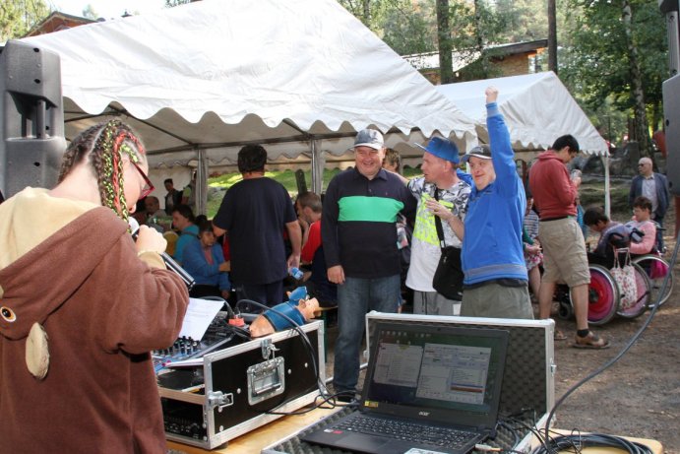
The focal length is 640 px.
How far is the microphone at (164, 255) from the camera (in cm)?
193.9
